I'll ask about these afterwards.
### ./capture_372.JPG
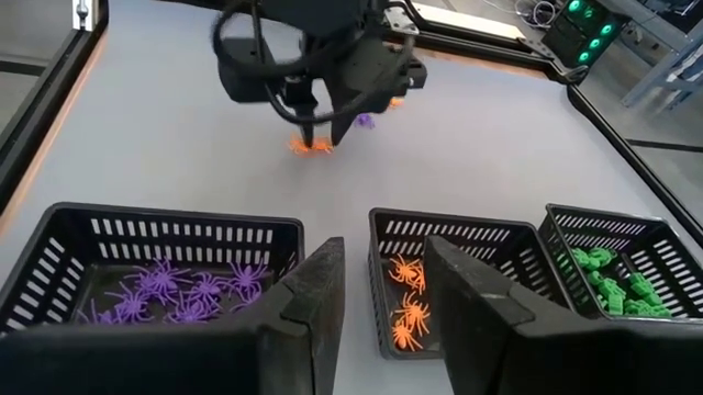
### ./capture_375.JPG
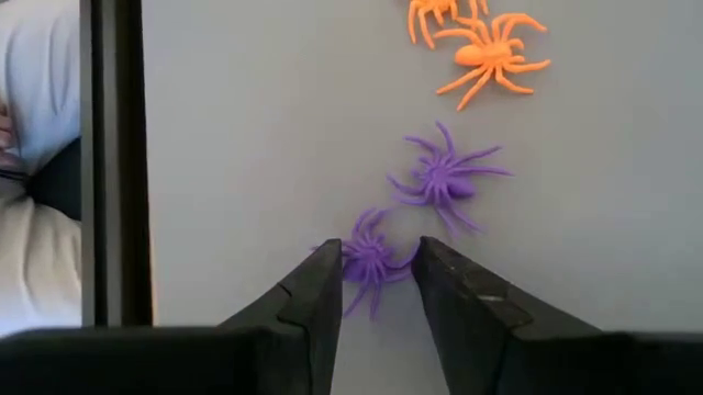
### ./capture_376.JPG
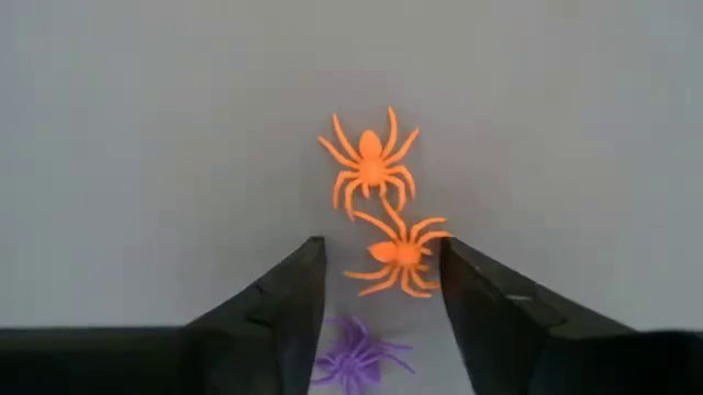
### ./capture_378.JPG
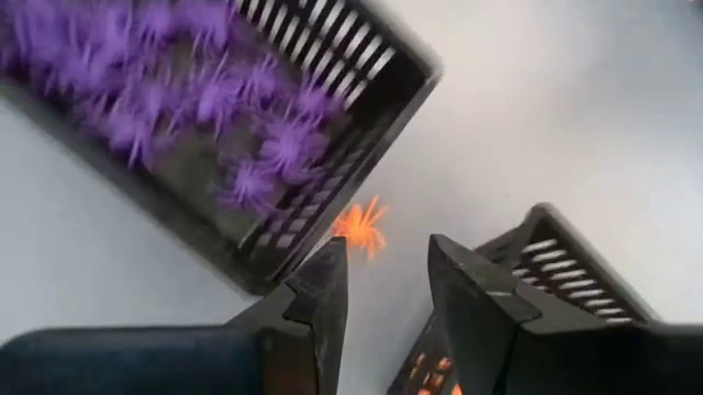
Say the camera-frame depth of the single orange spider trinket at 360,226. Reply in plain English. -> About 18.1cm from the camera.
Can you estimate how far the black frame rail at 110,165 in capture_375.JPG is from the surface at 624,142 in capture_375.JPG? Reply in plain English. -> Just about 16.0cm.
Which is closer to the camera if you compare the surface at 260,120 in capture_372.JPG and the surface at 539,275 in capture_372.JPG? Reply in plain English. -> The surface at 539,275 in capture_372.JPG is nearer the lens.
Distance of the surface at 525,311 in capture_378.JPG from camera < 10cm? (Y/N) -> Y
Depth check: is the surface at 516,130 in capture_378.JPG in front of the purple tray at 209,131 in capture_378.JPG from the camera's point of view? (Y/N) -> N
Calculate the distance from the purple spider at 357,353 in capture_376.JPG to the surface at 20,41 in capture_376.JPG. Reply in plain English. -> 12.9cm or so.
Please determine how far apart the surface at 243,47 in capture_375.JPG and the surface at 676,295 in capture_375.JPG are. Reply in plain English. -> It's about 14.2cm.
